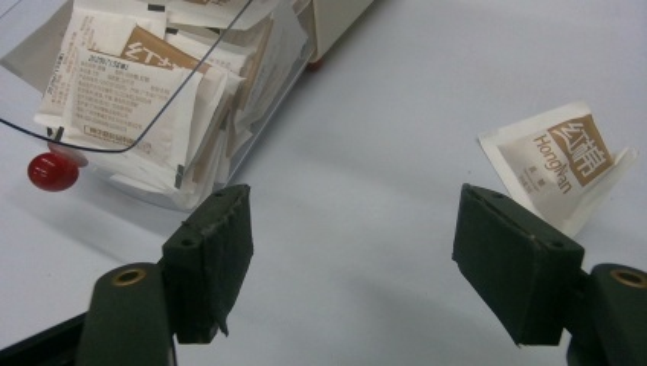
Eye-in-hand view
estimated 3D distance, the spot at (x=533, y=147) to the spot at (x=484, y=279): 10.4 centimeters
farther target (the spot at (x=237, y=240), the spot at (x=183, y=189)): The spot at (x=183, y=189)
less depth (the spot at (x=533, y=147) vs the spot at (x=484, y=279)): The spot at (x=484, y=279)
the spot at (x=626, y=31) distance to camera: 22.3 centimeters
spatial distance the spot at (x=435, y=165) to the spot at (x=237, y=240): 11.8 centimeters
